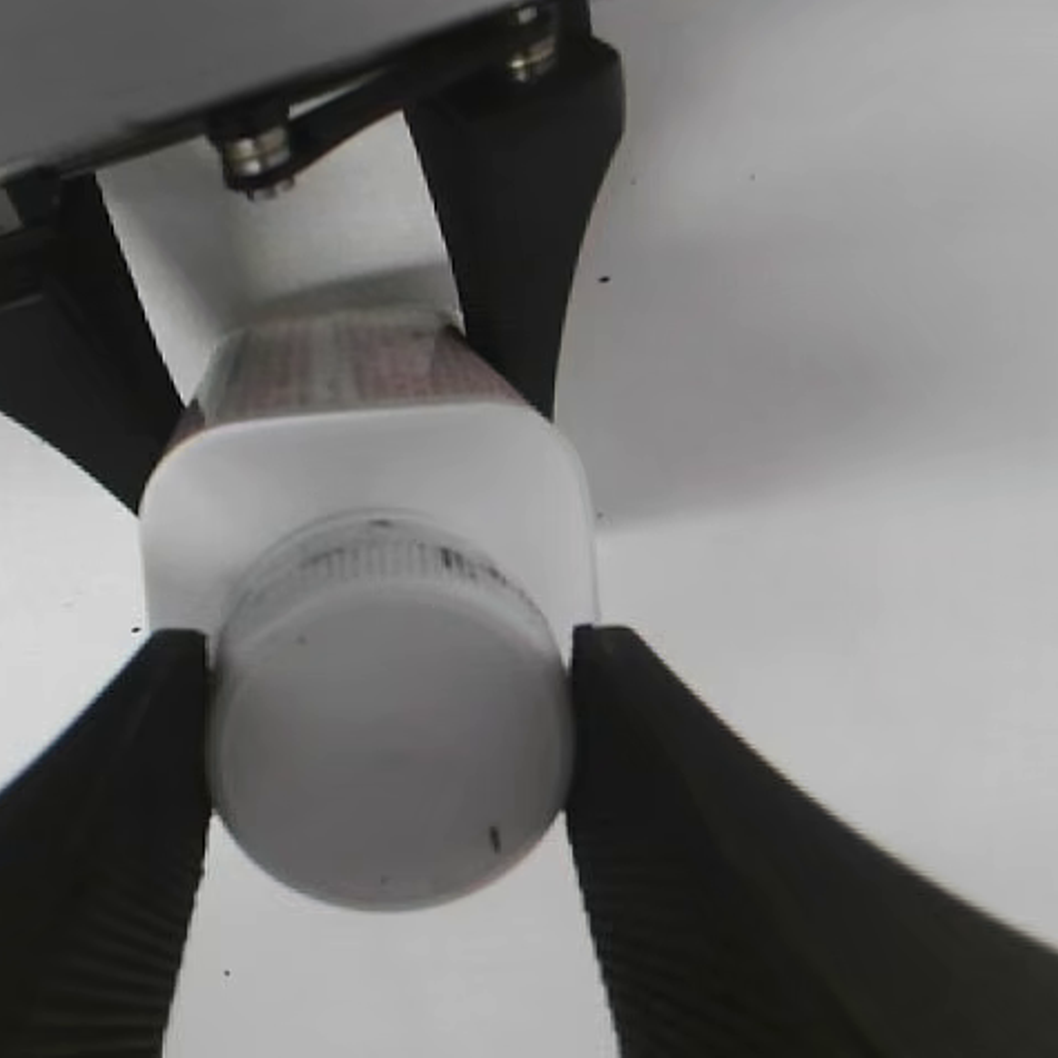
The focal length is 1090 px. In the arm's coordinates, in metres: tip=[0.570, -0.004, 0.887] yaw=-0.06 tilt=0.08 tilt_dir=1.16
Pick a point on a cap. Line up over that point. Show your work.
Cap: pixel (388, 756)
Going straight down, the gripper lands at: (393, 712)
Error right in the image ≈ -0.001 m
Error up in the image ≈ 0.002 m
Image right, in the arm's axes = (cos(yaw), sin(yaw)) = (cos(-0.06), sin(-0.06)) = (0.998, -0.060)
Image up, in the arm's axes = (-sin(yaw), cos(yaw)) = (0.060, 0.998)
Move = error right × image right + error up × image up = -0.001 × (0.998, -0.060) + 0.002 × (0.060, 0.998) = (-0.001, 0.002) m
Goal = tip + move = (0.570, -0.004) + (-0.001, 0.002) = (0.569, -0.002) m
Length of the move = √((-0.001)² + 0.002²) = 0.002 m
Lined up before the move (within 0.02 m)? 0.002 < 0.02, so yes
